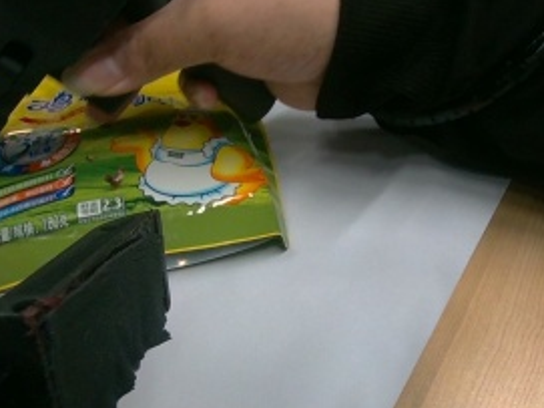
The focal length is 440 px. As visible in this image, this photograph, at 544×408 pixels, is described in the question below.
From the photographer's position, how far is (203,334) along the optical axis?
0.17 metres

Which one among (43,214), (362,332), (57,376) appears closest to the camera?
(57,376)

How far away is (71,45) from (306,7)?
86 millimetres

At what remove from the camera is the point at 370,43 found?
0.17 metres

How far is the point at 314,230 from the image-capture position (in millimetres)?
215

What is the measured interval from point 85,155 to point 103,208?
38 mm

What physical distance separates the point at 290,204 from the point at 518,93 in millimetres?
119

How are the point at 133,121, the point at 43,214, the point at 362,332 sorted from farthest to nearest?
the point at 133,121
the point at 43,214
the point at 362,332

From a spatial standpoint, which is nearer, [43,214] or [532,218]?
[43,214]

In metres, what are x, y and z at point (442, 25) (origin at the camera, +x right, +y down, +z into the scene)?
(0.068, -0.072, 0.169)

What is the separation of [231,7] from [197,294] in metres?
0.11

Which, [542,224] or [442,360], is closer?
[442,360]

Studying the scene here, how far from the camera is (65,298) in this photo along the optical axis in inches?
2.57

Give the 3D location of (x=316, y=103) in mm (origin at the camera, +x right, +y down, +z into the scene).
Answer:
(21, -46, 203)

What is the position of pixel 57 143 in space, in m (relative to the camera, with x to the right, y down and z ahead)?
(-0.104, -0.029, 0.229)

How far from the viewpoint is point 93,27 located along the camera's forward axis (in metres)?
0.16

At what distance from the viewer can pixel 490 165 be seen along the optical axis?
258 millimetres

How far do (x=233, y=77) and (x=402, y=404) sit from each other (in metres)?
0.16

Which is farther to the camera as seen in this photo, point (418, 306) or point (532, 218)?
point (532, 218)

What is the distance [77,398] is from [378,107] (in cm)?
17.0

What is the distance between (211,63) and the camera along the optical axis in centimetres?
20.4

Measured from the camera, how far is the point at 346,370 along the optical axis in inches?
6.40

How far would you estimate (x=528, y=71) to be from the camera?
0.17m
